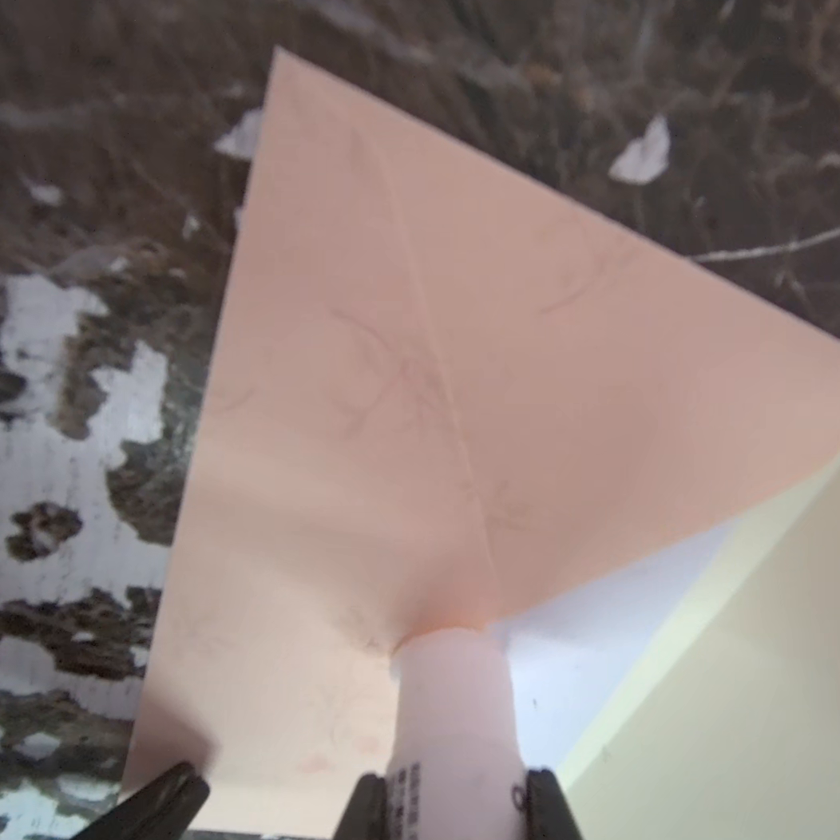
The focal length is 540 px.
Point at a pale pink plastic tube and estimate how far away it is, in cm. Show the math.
Pixel: (456, 775)
Edge pixels: (386, 778), (525, 778)
Apparent size = 525 − 386 = 139 px
Physical size ≈ 2.2 cm
Depth = focal length × physical size / apparent size = 540 × 2.2 / 139 = 8.5 cm
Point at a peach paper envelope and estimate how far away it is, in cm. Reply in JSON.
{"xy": [520, 429], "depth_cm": 9.2}
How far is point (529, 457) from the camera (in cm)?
9.5
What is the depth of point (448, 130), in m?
0.070
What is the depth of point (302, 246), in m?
0.074
